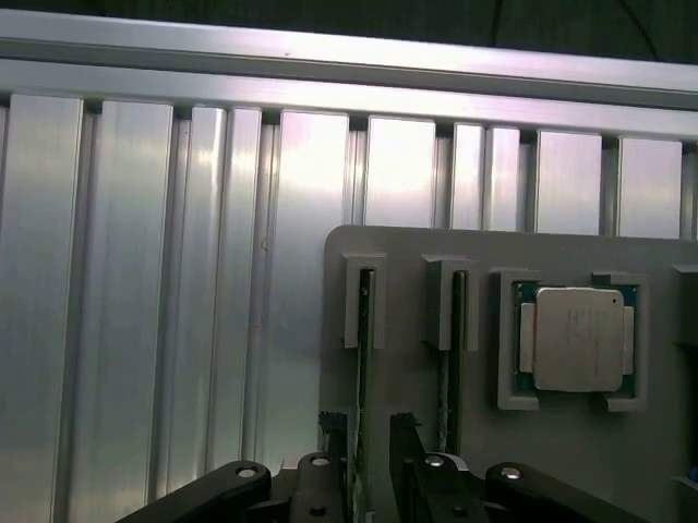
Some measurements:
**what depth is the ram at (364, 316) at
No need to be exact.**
16 centimetres

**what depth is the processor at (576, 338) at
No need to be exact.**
18 centimetres

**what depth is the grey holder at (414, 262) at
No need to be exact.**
19 centimetres

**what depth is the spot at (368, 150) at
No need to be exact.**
20 centimetres

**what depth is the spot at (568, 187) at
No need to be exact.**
20 centimetres

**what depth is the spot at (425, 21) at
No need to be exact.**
108 centimetres

